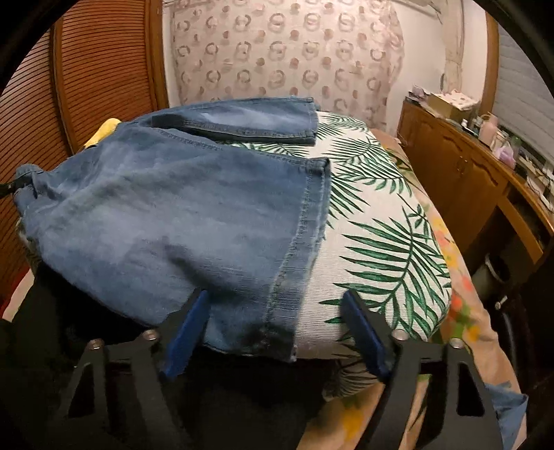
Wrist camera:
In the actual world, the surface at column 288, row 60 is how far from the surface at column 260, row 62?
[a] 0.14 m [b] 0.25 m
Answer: [b] 0.25 m
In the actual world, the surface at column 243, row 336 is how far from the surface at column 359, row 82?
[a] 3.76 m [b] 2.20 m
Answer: [b] 2.20 m
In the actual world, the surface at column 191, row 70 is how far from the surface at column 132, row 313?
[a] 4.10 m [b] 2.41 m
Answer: [b] 2.41 m
